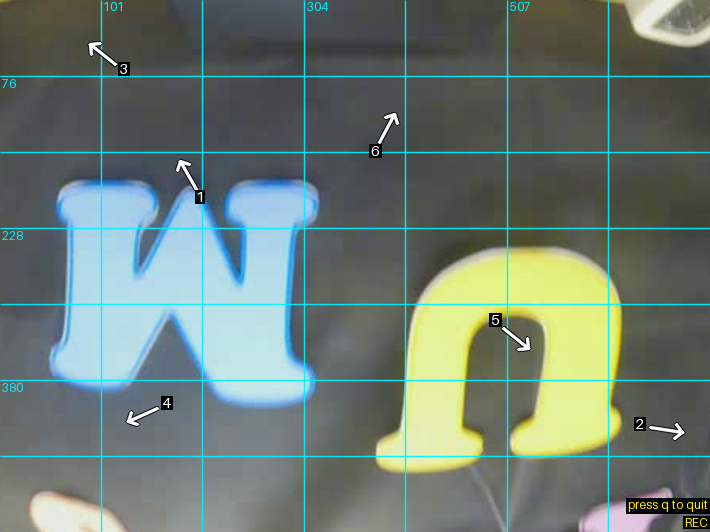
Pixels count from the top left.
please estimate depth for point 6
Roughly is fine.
640 mm
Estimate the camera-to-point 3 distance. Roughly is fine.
615 mm
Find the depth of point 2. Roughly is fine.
683 mm
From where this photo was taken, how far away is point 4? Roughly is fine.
665 mm
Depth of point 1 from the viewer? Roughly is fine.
636 mm
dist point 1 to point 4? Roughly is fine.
441 mm
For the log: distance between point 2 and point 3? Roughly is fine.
1195 mm
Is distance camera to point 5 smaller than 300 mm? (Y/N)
N
